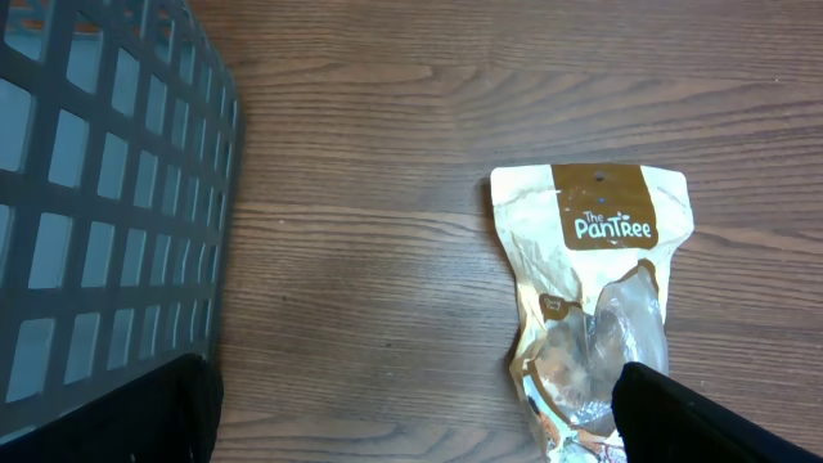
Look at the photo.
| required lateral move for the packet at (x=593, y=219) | Right. |
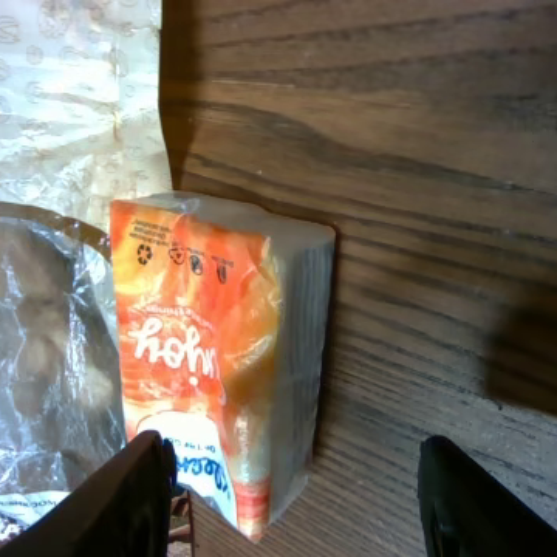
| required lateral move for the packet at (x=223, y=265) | Left. |
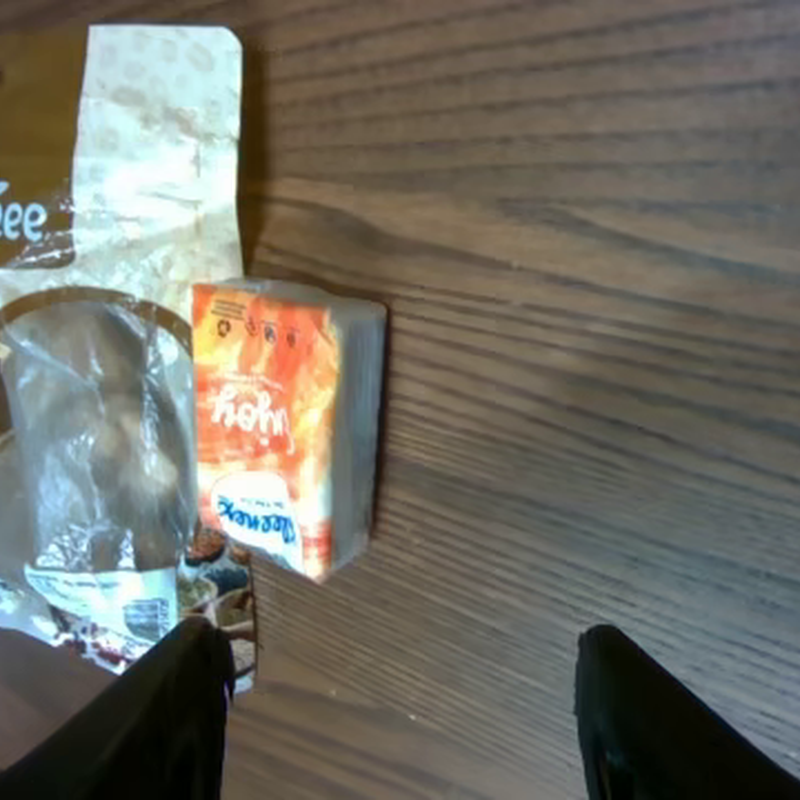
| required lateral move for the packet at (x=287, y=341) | Left. |
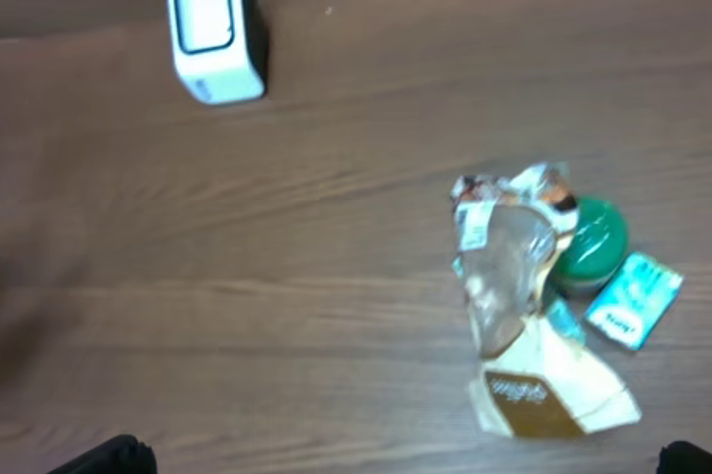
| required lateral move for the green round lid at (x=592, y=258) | Right. |
